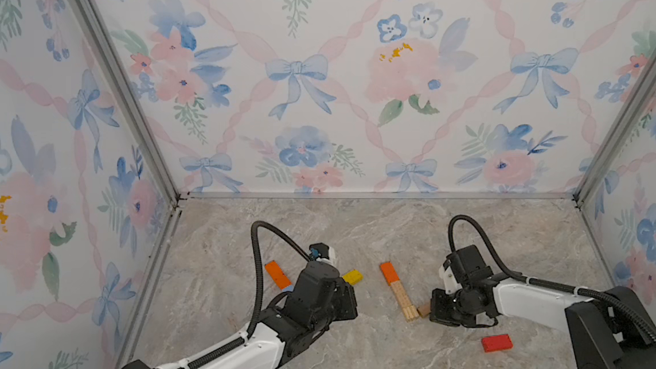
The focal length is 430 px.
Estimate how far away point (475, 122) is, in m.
1.091
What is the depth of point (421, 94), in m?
1.037
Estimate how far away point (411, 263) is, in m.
1.090
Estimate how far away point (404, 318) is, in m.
0.986
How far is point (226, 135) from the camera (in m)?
1.119
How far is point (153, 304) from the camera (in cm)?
103.2
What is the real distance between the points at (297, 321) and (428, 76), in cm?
66.3
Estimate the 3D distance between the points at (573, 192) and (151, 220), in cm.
121.2
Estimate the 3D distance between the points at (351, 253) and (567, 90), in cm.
65.2
